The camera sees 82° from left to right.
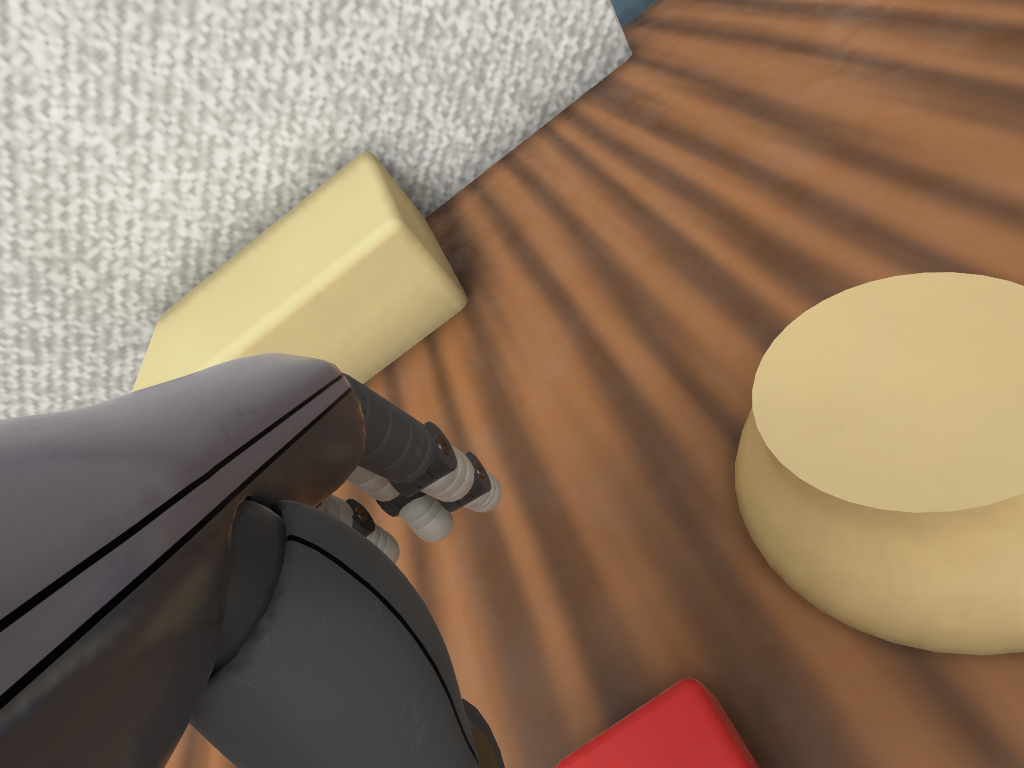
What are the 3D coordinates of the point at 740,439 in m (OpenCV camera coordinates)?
(0.098, 0.024, 0.251)

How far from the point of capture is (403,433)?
0.145 meters

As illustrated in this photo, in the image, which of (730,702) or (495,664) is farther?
(495,664)

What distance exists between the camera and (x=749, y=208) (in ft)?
1.177

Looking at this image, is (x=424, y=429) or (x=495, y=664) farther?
(x=495, y=664)

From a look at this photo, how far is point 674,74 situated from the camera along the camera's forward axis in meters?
0.519

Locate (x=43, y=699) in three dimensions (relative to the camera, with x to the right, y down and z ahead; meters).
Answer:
(-0.034, 0.023, 0.043)

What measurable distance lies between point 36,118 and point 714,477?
1.920 ft

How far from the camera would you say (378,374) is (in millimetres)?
475

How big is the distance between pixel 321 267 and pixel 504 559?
10.13 inches

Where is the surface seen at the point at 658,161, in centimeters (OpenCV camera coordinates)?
(11.1, -16.9, 44.6)

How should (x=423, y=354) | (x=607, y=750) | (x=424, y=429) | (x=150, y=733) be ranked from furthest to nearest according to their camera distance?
(x=423, y=354) > (x=607, y=750) > (x=424, y=429) > (x=150, y=733)

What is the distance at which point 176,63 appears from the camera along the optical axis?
1.597 feet

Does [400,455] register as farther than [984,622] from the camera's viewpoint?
No

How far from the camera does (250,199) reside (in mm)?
561

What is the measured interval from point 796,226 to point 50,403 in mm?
708

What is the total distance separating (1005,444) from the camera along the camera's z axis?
15.9 cm

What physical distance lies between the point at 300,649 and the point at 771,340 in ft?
0.902

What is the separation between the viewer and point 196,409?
7.8 centimetres

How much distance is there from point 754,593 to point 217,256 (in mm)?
563

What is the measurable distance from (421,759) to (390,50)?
22.73 inches

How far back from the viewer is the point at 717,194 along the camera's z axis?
1.259ft

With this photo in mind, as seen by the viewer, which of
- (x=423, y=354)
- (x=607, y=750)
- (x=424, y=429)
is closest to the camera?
(x=424, y=429)
